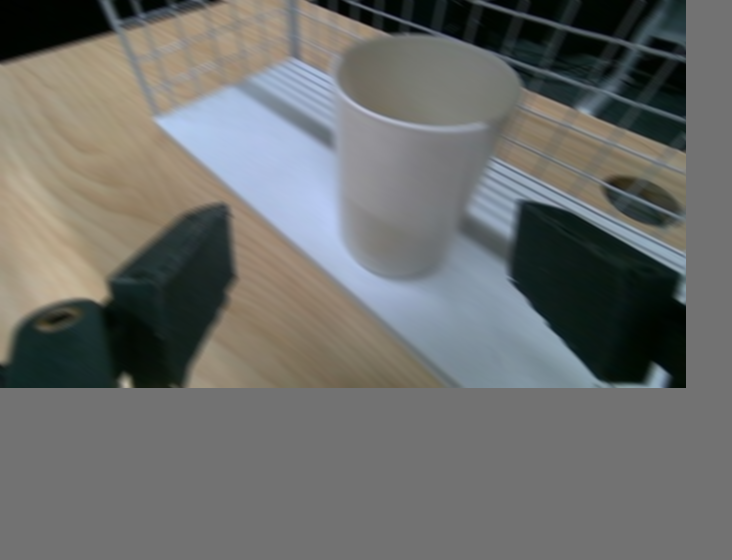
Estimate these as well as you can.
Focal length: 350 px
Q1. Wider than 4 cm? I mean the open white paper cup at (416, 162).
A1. yes

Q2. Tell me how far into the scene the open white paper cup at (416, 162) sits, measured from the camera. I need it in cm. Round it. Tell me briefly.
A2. 12 cm from the camera.

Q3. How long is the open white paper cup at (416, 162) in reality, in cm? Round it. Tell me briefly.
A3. Looks like 12 cm.

